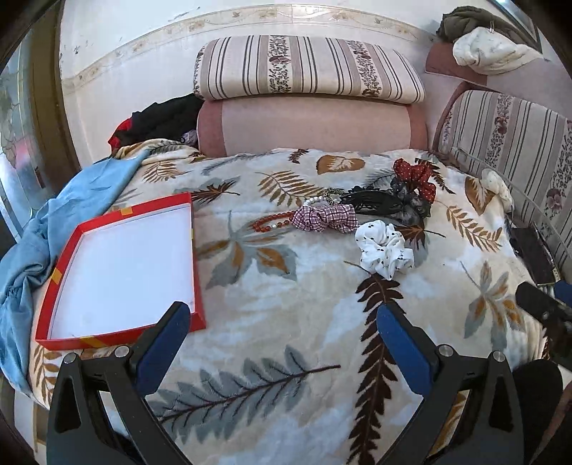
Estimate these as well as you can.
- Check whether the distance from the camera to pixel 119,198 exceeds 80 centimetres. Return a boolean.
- false
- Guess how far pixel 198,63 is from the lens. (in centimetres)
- around 48.9 centimetres
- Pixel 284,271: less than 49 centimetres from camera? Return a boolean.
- true
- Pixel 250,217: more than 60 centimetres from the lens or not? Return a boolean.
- false
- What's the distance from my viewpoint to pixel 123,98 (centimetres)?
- around 68.0 centimetres
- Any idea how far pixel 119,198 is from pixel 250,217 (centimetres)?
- around 37.4 centimetres
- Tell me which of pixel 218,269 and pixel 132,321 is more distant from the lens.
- pixel 218,269
